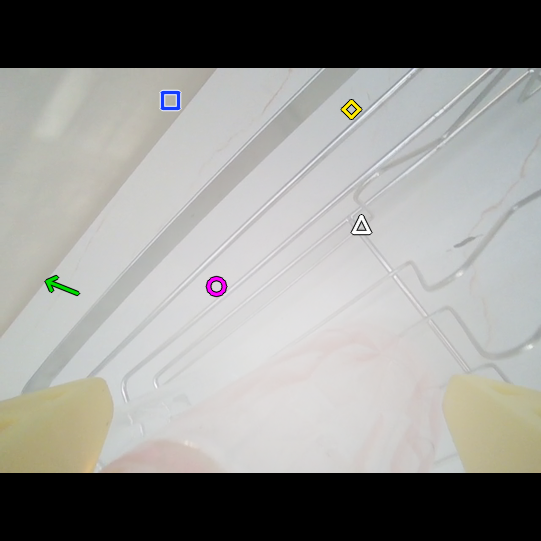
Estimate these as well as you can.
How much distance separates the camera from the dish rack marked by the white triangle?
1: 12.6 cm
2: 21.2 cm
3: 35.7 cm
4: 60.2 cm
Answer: 2
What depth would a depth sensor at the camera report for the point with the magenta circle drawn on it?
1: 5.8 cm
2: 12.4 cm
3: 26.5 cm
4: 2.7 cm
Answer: 3
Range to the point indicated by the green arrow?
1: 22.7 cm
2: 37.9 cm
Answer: 2
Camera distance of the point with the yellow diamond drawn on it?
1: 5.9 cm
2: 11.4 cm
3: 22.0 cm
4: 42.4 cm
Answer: 3
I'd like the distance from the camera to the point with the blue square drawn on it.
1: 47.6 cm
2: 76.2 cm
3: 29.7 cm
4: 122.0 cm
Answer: 3
